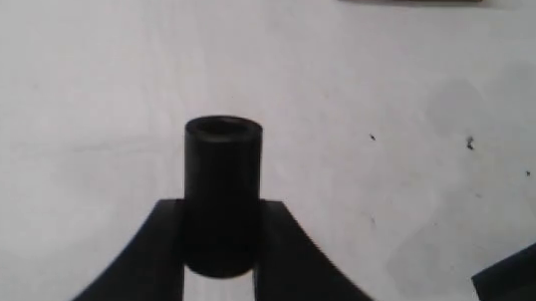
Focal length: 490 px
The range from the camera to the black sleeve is 4 inches.
